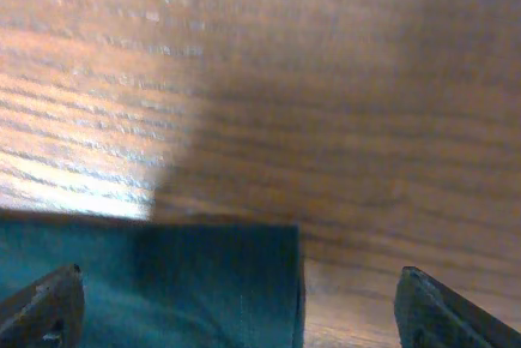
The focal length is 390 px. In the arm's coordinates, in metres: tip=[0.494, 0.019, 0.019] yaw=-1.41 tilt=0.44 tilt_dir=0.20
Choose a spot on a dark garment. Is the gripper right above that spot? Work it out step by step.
Dark garment: at (195, 293)
Where the gripper would land: (239, 265)
Offset right in the picture ≈ -0.014 m
Offset up in the picture ≈ -0.009 m
Picture right, in the arm's axes = (cos(yaw), sin(yaw)) = (cos(-1.41), sin(-1.41)) = (0.160, -0.987)
Picture up, in the arm's axes = (-sin(yaw), cos(yaw)) = (0.987, 0.160)
Move = offset right × picture right + offset up × picture up = -0.014 × (0.160, -0.987) + (-0.009) × (0.987, 0.160) = (-0.011, 0.012) m
Target = tip + move = (0.494, 0.019) + (-0.011, 0.012) = (0.483, 0.031) m
Length of the move = √((-0.011)² + 0.012²) = 0.016 m
Lined up (within 0.02 m)? 0.016 < 0.02, so yes
